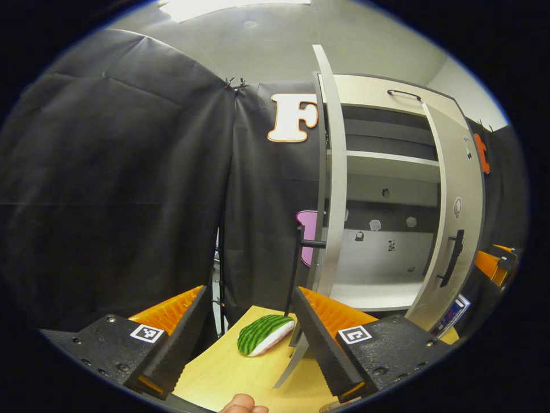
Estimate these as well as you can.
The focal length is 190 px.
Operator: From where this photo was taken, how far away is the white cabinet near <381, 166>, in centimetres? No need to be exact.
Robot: 47
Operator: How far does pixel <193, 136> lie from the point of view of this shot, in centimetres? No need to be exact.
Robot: 55
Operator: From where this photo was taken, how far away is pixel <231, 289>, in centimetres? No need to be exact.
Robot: 79
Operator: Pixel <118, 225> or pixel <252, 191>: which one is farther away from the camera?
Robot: pixel <252, 191>
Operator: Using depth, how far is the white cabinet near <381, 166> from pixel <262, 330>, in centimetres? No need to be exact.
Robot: 68
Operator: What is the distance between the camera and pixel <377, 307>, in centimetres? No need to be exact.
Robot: 37
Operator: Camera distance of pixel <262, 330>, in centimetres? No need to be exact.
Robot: 45
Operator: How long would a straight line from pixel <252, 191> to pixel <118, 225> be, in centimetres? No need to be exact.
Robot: 57
